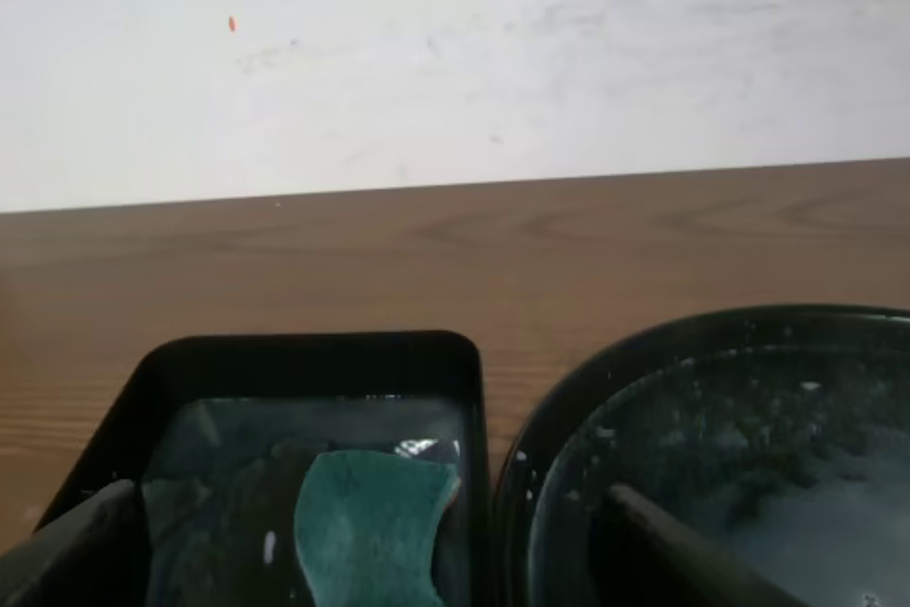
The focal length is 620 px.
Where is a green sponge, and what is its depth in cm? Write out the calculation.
Location: (376, 497)
Edges: (299, 548), (432, 543)
Size in the image = √((432 - 299)² + (548 - 543)²) = 133 px
True size ≈ 5.3 cm
Distance from the camera = focal length · true size / size in the image = 620 · 5.3 / 133 = 24.7 cm
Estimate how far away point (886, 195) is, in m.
0.497
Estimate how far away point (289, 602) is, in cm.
25.8
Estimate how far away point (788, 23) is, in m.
0.508
